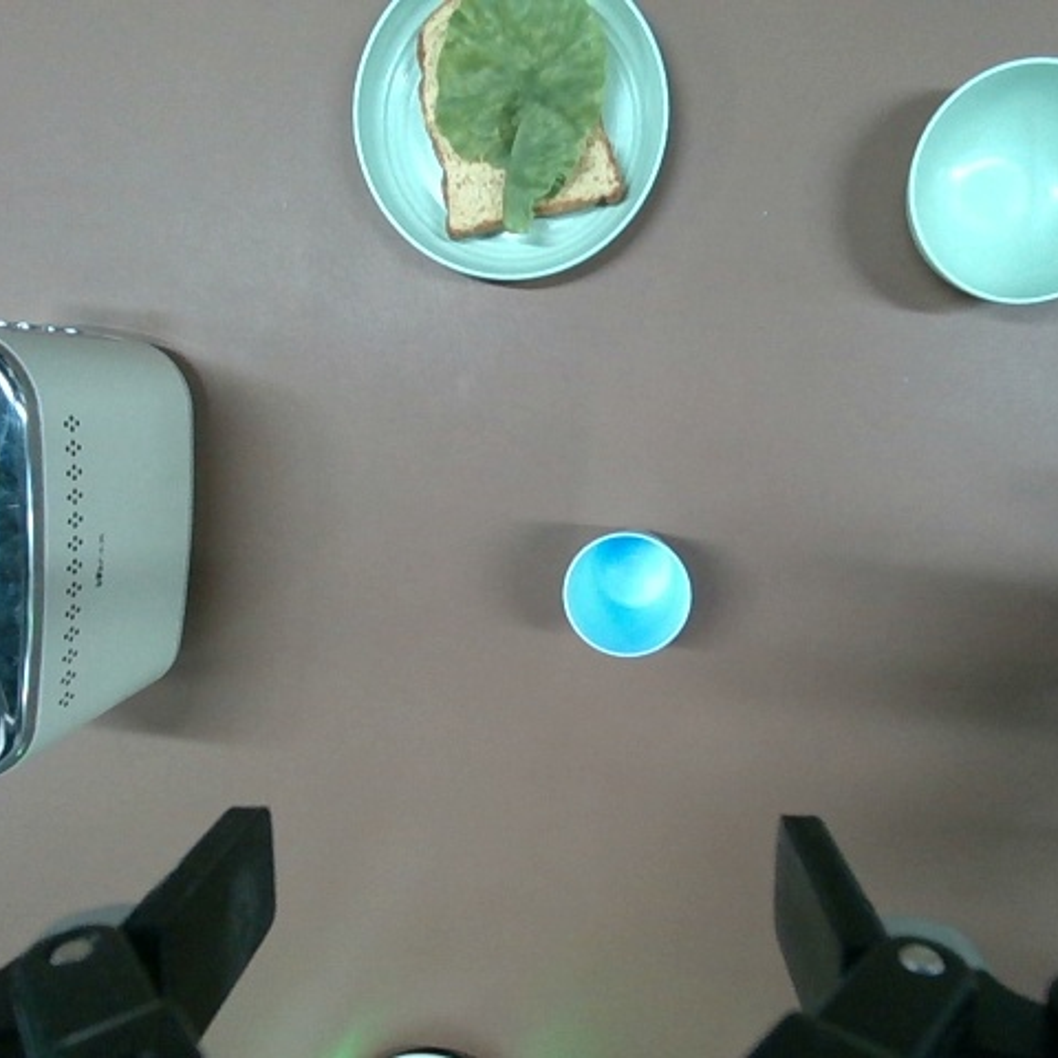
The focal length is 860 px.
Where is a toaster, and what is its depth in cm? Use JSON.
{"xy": [27, 441], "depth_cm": 43.3}
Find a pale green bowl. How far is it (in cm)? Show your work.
Location: (1030, 166)
Opposite edges: (1030, 58), (1030, 300)
Size in the image = 300 - 58 = 242 px
Physical size ≈ 13.6 cm
Depth = focal length · physical size / size in the image = 860 · 13.6 / 242 = 48.3 cm
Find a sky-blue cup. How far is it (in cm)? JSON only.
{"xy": [624, 585], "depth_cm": 59.7}
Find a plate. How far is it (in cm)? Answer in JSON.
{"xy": [400, 164], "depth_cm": 55.5}
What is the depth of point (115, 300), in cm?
59.6
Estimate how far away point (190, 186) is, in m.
0.58
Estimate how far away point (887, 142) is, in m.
0.54
